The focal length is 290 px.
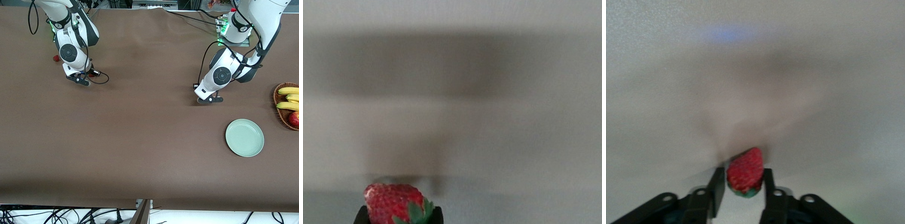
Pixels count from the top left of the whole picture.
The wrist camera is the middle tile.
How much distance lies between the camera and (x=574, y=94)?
5.44 inches

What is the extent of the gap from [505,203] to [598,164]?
5.0 cm

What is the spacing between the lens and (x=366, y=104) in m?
0.133

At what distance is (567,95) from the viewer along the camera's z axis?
138 mm

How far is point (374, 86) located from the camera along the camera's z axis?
13.0cm

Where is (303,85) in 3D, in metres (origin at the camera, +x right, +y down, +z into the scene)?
(-0.068, -0.012, 0.127)

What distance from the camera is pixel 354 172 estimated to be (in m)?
0.147

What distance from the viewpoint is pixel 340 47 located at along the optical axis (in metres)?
0.122

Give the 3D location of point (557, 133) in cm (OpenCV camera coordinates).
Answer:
(5.0, 1.0, 14.5)

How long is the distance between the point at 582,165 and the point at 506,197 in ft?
0.134

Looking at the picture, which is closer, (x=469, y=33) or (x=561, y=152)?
(x=469, y=33)

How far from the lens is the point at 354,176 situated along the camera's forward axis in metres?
0.147

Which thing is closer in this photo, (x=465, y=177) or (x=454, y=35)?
(x=454, y=35)

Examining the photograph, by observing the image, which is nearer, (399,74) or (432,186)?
(399,74)

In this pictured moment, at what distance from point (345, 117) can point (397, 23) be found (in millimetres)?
51

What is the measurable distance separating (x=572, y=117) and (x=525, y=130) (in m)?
0.022

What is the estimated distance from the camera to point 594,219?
0.168m
